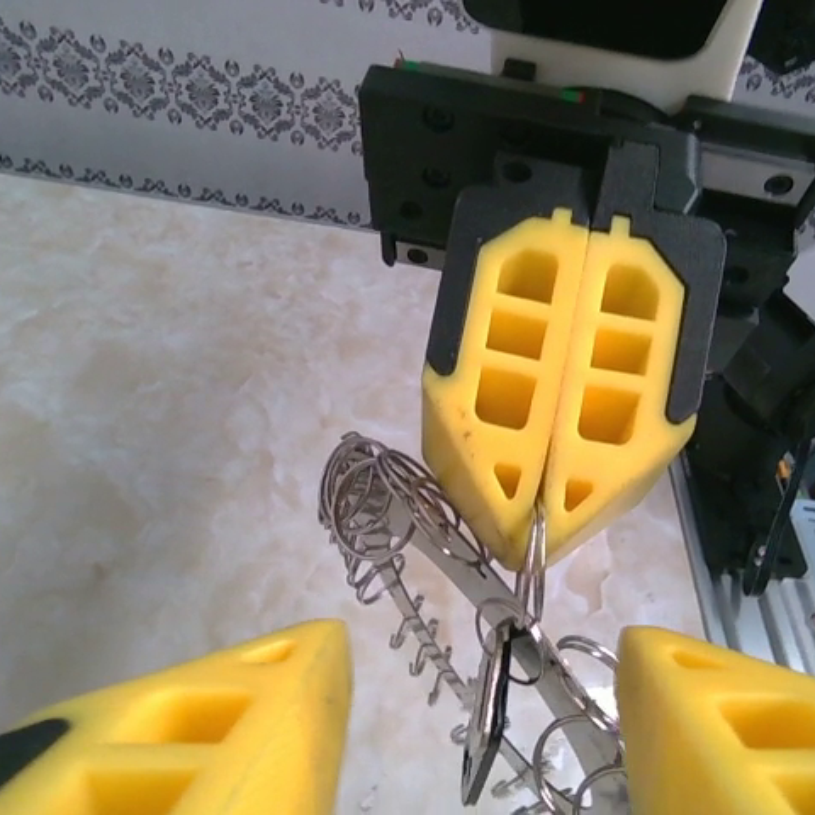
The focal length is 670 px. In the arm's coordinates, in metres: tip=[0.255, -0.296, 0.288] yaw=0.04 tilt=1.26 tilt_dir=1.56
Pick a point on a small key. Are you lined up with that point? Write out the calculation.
Small key: at (488, 712)
Where the gripper would land if lowered straight down: below the picture
Error right in the picture ≈ 0.006 m
Error up in the picture ≈ 0.006 m
Picture right, in the arm's axes = (cos(yaw), sin(yaw)) = (cos(0.04), sin(0.04)) = (0.999, 0.040)
Picture up, in the arm's axes = (-sin(yaw), cos(yaw)) = (-0.040, 0.999)
Move = error right * picture right + error up * picture up = 0.006 * (0.999, 0.040) + 0.006 * (-0.040, 0.999) = (0.006, 0.006) m
Target = tip + move = (0.255, -0.296) + (0.006, 0.006) = (0.261, -0.290) m
Distance to move = sqrt(0.006^2 + 0.006^2) = 0.008 m
Lined up (within 0.02 m)? 0.008 < 0.02, so yes
